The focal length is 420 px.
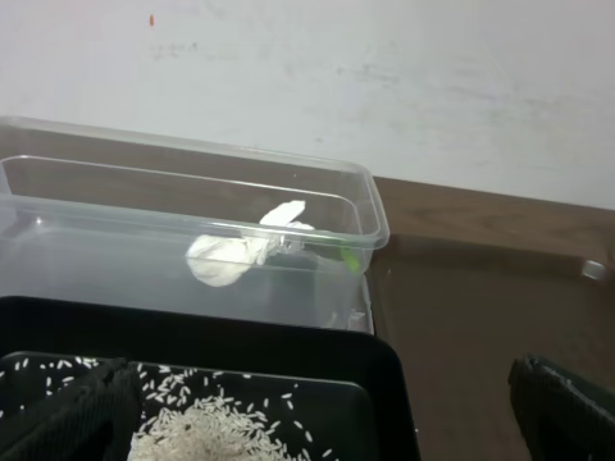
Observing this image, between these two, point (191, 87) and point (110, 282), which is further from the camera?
point (191, 87)

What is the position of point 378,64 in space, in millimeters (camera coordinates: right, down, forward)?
(94, -217, 541)

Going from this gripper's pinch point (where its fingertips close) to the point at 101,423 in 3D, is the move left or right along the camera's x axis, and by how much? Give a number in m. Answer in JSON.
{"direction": "left", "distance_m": 0.044}

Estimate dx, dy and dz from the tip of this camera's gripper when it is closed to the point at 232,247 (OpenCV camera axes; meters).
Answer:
(-0.051, -0.023, 0.175)

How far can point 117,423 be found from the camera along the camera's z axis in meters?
0.089

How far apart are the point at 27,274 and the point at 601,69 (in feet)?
2.246

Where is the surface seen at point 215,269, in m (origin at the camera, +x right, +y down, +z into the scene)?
(-0.061, 0.026, 0.283)

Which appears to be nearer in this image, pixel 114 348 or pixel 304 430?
pixel 304 430

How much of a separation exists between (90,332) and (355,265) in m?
0.183

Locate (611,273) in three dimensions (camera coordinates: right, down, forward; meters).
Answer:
(0.342, 0.048, 0.450)

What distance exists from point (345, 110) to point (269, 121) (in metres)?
0.106

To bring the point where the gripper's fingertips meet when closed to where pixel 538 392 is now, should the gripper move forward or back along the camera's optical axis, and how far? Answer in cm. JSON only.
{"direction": "back", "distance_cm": 1.8}

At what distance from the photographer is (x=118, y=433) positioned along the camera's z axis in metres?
0.089

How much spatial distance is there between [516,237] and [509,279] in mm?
109

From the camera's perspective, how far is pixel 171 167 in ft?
1.260

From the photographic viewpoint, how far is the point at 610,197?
25.05 inches

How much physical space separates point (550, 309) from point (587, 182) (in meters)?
0.335

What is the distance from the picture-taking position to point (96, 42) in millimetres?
535

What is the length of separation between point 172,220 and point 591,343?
37.1cm

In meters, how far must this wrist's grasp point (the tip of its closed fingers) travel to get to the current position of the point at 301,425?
0.190

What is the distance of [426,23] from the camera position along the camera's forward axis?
0.515m

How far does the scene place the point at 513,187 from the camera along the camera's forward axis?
0.629 metres

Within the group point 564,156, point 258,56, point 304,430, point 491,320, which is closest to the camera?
point 304,430

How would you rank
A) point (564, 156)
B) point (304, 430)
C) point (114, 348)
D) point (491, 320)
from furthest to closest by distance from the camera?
point (564, 156) → point (491, 320) → point (114, 348) → point (304, 430)

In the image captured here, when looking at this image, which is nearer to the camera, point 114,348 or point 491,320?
point 114,348

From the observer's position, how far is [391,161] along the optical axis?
0.610 metres

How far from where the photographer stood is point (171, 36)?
20.84 inches
